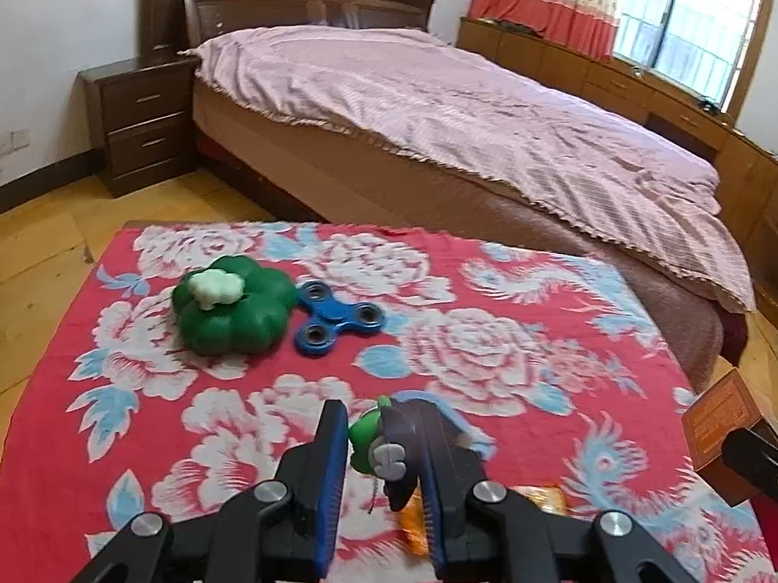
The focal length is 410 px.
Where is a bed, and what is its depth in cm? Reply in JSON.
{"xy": [458, 131], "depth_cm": 93.8}
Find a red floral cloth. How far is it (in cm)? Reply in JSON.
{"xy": [525, 347], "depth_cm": 32.9}
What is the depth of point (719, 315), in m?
0.646
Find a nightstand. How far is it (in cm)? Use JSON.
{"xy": [143, 126], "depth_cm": 129.3}
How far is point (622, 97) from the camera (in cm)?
235.0
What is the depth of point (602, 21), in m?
2.323
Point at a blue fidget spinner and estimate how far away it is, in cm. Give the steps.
Location: (340, 324)
Edge pixels: (308, 317), (384, 320)
Apparent size = √((384 − 308)² + (320 − 317)²) = 76 px
Actual size ≈ 5.7 cm
Distance from the camera = focal length × actual size ÷ apparent size = 410 × 5.7 ÷ 76 = 30.8 cm
